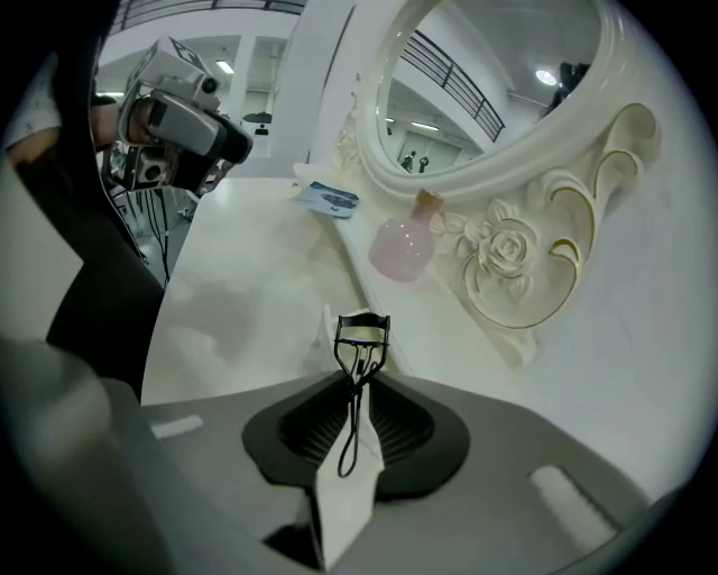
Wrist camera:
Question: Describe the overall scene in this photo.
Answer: A wide, fisheye view looks over a gripper at a white dressing table with an ornate framed mirror. The gripper holds a black eyelash curler, and a pink bottle and a blue card or packet lie near the mirror. On the left, an arm is next to a grey and black device, with a bright indoor space and railings behind.

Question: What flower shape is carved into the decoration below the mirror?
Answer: A rose

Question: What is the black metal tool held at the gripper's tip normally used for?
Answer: It is used to curl eyelashes.

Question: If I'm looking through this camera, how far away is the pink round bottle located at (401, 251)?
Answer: 18.8 centimeters

